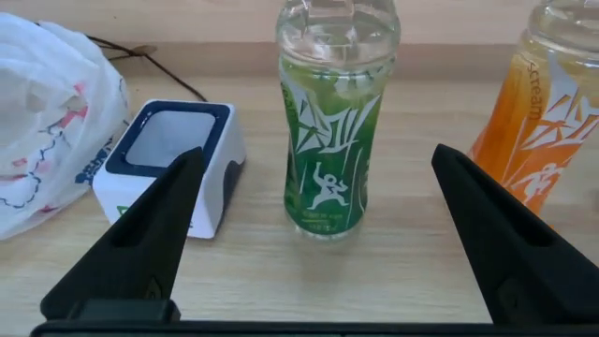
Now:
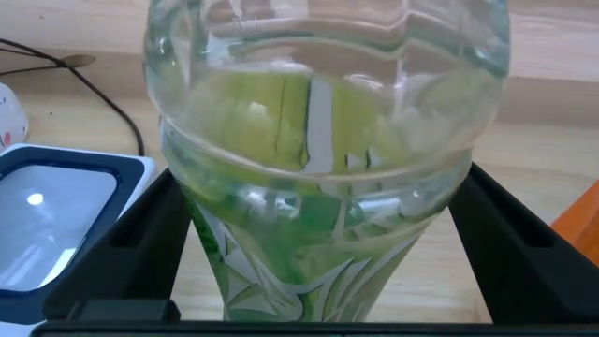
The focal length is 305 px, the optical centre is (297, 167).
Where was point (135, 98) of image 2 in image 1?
[194, 76]
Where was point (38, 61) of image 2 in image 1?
[115, 52]
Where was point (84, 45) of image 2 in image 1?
[147, 37]
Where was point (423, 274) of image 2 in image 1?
[410, 179]
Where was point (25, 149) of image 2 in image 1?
[155, 102]
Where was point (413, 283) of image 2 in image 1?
[403, 184]
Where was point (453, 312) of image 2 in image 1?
[429, 199]
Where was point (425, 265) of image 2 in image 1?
[412, 174]
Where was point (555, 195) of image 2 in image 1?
hidden
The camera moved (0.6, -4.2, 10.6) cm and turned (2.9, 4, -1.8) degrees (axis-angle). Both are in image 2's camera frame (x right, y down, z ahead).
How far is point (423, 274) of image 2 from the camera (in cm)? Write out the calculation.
In image 1: (410, 179)
Lens distortion: small
Without the rotation = (410, 179) rotated by (-2.9, -4, 1.8) degrees = (386, 197)
Disparity in y = 197 - 274 = -77 px
Pixels from centre = 197 - 167 = 30 px
Depth = (focal length * move down - pixels from centre * move ahead) / disparity = (305 * (-4.2) - 30 * 10.6) / (-77) = (-1281 - 318) / (-77) = -1599 / (-77) = 20.8 cm
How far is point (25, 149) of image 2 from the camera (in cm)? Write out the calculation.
In image 1: (155, 102)
Lens distortion: small
Without the rotation = (155, 102) rotated by (-2.9, -4, 1.8) degrees = (132, 111)
Disparity in x = 132 - 25 = 107 px
Pixels from centre = 132 - 297 = -165 px
Depth = (focal length * move right - pixels from centre * move ahead) / disparity = (305 * 0.6 - (-165) * 10.6) / 107 = (183 - (-1749)) / 107 = 1932 / 107 = 18.1 cm
